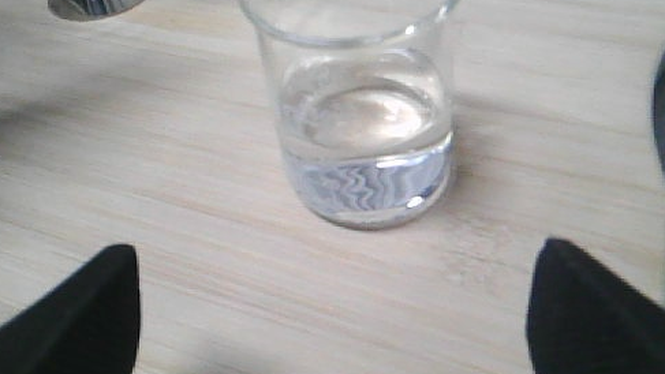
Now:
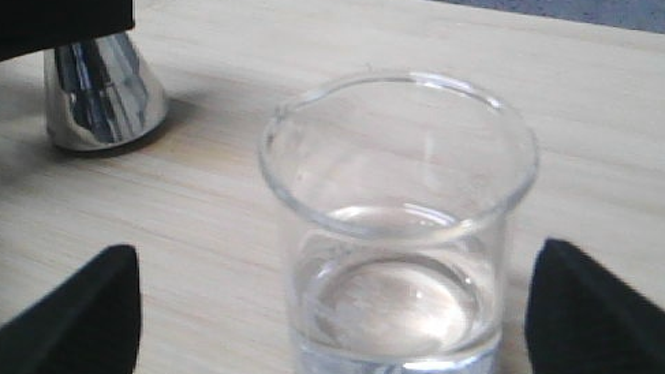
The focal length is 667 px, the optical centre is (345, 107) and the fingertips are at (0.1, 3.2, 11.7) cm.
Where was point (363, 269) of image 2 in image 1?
[341, 97]
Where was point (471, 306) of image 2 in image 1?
[427, 114]
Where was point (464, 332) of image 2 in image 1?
[421, 131]
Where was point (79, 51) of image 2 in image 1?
out of view
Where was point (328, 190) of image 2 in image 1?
[301, 28]
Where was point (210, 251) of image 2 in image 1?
[209, 98]
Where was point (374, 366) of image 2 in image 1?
[349, 165]
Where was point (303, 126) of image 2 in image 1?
out of view
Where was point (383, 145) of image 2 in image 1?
out of view
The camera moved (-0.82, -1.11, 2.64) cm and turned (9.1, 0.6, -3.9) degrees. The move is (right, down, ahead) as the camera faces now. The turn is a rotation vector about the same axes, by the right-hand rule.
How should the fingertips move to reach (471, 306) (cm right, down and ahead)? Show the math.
Same point in image 1: (427, 114)
Lens distortion: small
Corrected for the turn = (427, 114) rotated by (-9.1, -0.6, 3.9) degrees = (417, 226)
Parallax in y = 226 - 306 = -80 px
Pixels from centre = 226 - 107 = 119 px
Depth = (focal length * move down - pixels from centre * move ahead) / parallax = (667 * (-1.11) - 119 * 2.64) / (-80) = (-740.37 - 314.16) / (-80) = -1054.53 / (-80) = 13.2 cm
Right of the camera = (x - centre x) * depth / focal length = (471 - 345) * 13.2 / 667 = 2.5 cm
Down from the camera = (y - centre y) * depth / focal length = (306 - 107) * 13.2 / 667 = 3.9 cm
Offset = (right, down, depth) - fingertips = (2.5, 3.9, 13.2) - (0.1, 3.2, 11.7) = (2.4, 0.7, 1.5) cm
Would the fingertips close on that exact spot? maybe
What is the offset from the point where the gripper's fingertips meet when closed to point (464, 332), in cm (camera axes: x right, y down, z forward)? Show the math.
Same point in image 1: (421, 131)
Lens distortion: small
Corrected for the turn = (421, 131) rotated by (-9.1, -0.6, 3.9) degrees = (410, 243)
Parallax in y = 243 - 332 = -89 px
Pixels from centre = 243 - 107 = 136 px
Depth = (focal length * move down - pixels from centre * move ahead) / parallax = (667 * (-1.11) - 136 * 2.64) / (-89) = (-740.37 - 359.04) / (-89) = -1099.41 / (-89) = 12.4 cm
Right of the camera = (x - centre x) * depth / focal length = (464 - 345) * 12.4 / 667 = 2.2 cm
Down from the camera = (y - centre y) * depth / focal length = (332 - 107) * 12.4 / 667 = 4.2 cm
Offset = (right, down, depth) - fingertips = (2.2, 4.2, 12.4) - (0.1, 3.2, 11.7) = (2.1, 1.0, 0.7) cm
Would the fingertips close on that exact spot? maybe
